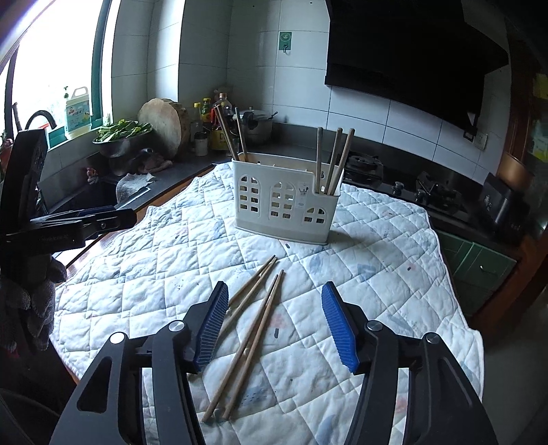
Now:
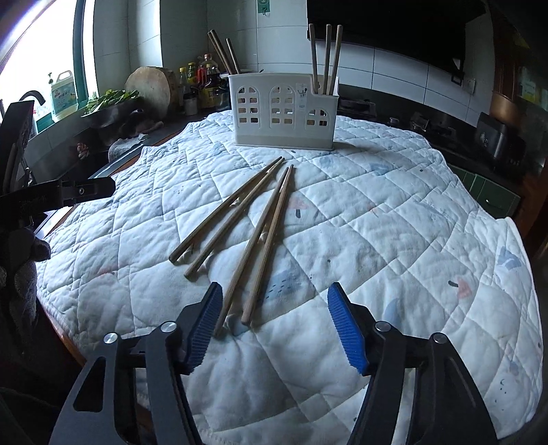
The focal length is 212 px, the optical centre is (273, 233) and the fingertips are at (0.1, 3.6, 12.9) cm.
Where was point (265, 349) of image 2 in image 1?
[237, 434]
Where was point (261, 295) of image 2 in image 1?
[238, 401]
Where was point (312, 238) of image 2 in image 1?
[282, 359]
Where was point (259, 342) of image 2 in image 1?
[233, 429]
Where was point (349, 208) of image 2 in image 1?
[322, 328]
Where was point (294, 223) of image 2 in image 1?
[271, 343]
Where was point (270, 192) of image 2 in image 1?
[257, 304]
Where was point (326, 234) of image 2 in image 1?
[295, 356]
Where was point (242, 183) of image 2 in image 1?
[235, 290]
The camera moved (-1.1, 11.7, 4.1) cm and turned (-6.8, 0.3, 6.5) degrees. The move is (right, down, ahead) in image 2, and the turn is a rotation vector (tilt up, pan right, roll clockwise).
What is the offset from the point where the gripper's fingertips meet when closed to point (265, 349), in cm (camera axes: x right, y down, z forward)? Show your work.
Same point in image 1: (237, 434)
Lens distortion: too large to triangulate
Estimated depth ≈ 12.2 cm
Right of the camera ≈ -0.5 cm
Down from the camera ≈ 7.5 cm
Offset = (right, down, depth) - fingertips = (-0.5, 7.5, 12.2) - (0.1, 3.6, 12.9) = (-0.6, 3.9, -0.7) cm
Between the fingers? no
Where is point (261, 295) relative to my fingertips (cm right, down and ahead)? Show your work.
Same point in image 1: (238, 401)
Lens distortion: too large to triangulate
Estimated depth ≈ 15.2 cm
Right of the camera ≈ -0.9 cm
Down from the camera ≈ 4.6 cm
Offset = (right, down, depth) - fingertips = (-0.9, 4.6, 15.2) - (0.1, 3.6, 12.9) = (-1.0, 1.0, 2.3) cm
Between the fingers? no
